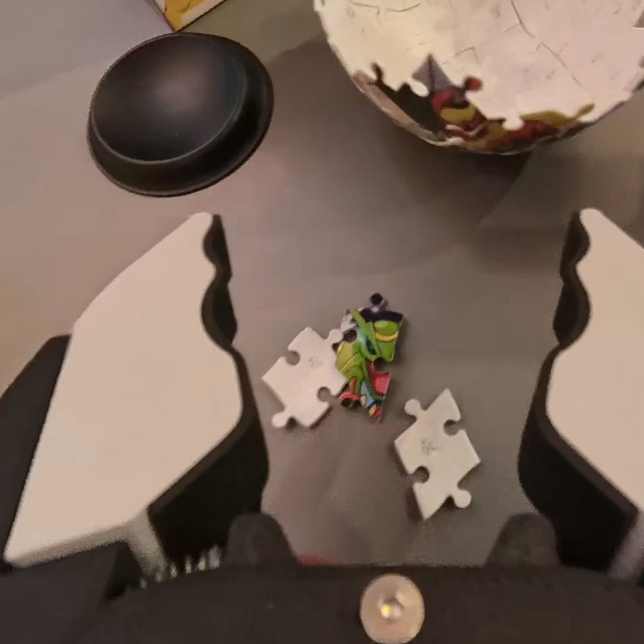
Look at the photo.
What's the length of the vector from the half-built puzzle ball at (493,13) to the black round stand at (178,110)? 14.5 centimeters
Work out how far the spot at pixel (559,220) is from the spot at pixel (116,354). 17.6 centimeters
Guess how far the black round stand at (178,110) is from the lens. 23.6 centimeters
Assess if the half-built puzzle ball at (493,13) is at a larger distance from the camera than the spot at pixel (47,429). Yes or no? yes
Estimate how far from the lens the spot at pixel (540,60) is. 18.1 centimeters
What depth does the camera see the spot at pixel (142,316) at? 9.5 centimeters
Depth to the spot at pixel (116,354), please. 8.9 centimeters
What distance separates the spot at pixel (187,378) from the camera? 8.3 centimeters
